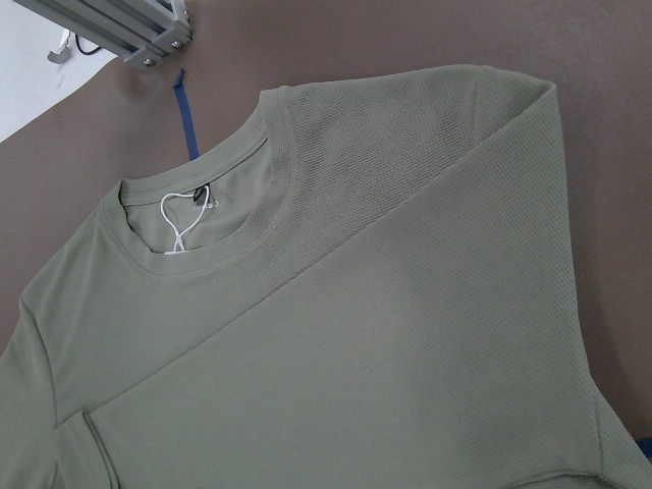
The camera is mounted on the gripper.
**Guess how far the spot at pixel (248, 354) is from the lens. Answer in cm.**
35.7

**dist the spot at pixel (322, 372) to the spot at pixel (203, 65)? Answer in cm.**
27.2

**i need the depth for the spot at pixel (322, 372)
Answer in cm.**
32.9

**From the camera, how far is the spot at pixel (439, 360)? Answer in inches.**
11.6

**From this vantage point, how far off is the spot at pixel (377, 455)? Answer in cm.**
30.6

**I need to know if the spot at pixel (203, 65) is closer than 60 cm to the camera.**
Yes

